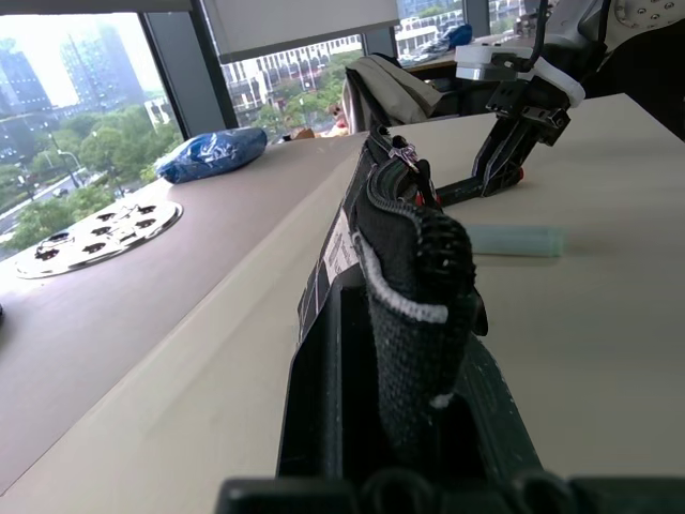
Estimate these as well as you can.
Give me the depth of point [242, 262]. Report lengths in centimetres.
It's roughly 35.4 cm from the lens.

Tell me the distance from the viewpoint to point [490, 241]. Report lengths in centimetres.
Approximately 28.6 cm.

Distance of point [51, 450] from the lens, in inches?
I'd say 8.2 in.

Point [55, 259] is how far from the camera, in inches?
Looks like 18.0 in.

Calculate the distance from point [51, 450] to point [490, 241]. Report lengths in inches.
I get 11.0 in.

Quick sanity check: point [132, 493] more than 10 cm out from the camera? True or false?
true

